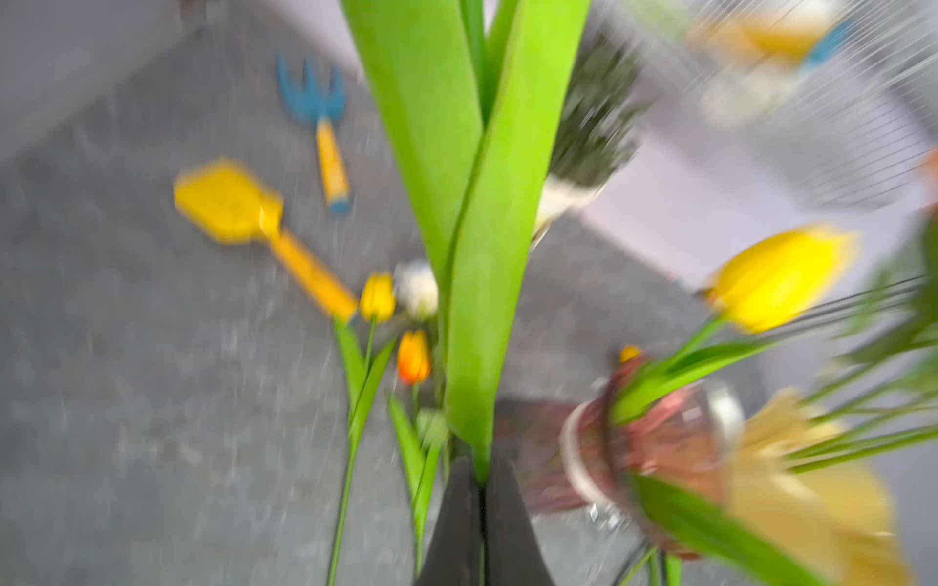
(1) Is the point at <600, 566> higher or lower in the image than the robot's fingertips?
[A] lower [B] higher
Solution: A
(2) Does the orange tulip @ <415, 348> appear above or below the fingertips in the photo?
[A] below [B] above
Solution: B
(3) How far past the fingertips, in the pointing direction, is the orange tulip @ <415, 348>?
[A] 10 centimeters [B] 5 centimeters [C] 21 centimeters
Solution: C
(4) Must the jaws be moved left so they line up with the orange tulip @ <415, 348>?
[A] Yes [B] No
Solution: A
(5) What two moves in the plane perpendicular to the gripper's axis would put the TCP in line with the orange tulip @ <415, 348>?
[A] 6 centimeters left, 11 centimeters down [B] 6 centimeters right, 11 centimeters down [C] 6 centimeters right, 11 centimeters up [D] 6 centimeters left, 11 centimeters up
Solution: A
